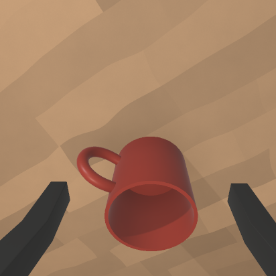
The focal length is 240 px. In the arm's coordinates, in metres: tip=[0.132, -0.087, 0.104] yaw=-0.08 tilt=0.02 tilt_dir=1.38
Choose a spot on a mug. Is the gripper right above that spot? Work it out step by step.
Mug: at (145, 204)
Spot straight below the gripper: (148, 95)
Error right in the image ≈ -0.003 m
Error up in the image ≈ -0.114 m
Image right, in the arm's axes = (cos(yaw), sin(yaw)) = (cos(-0.08), sin(-0.08)) = (0.997, -0.080)
Image up, in the arm's axes = (-sin(yaw), cos(yaw)) = (0.080, 0.997)
Move = error right × image right + error up × image up = -0.003 × (0.997, -0.080) + (-0.114) × (0.080, 0.997) = (-0.012, -0.113) m
Target = tip + move = (0.132, -0.087) + (-0.012, -0.113) = (0.120, -0.200) m
Distance to move = √((-0.012)² + (-0.113)²) = 0.114 m
Lined up (within 0.02 m)? 0.114 ≥ 0.02, so no
